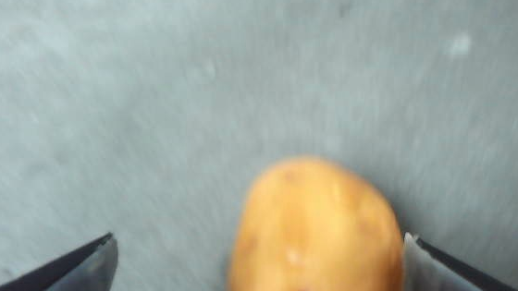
Need the left-right offset of the potato wrt the fingertips. Reply in plain English.

The side offset from the fingertips to the potato works out to 0.5 inches to the right.

what depth is the potato at
Reply in plain English.

In this image, the depth of the potato is roughly 5.0 inches.

